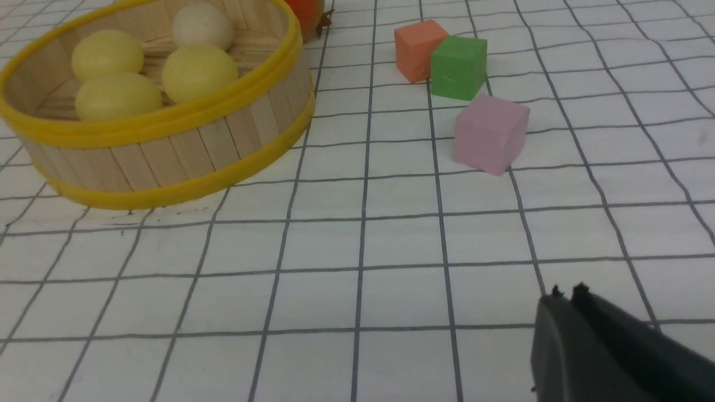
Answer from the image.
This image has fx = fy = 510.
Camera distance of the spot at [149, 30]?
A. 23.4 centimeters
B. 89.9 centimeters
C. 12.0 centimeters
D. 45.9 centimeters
D.
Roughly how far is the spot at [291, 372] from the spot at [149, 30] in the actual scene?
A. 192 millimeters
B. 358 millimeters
B.
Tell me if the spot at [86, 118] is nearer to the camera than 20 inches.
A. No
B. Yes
B.
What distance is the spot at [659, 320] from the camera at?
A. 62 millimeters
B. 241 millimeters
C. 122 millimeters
B.
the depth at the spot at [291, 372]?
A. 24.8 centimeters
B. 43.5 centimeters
A.
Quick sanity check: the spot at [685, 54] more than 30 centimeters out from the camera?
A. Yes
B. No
A.
